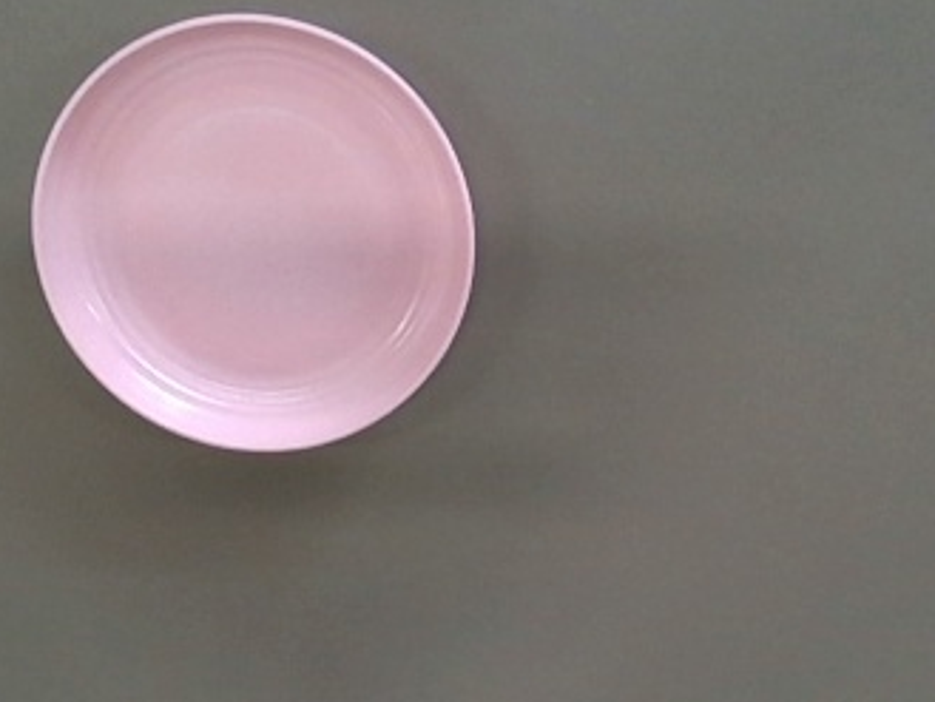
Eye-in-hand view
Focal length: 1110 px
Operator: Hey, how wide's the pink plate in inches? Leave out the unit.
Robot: 7.7
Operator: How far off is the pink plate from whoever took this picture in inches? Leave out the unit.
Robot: 20.2
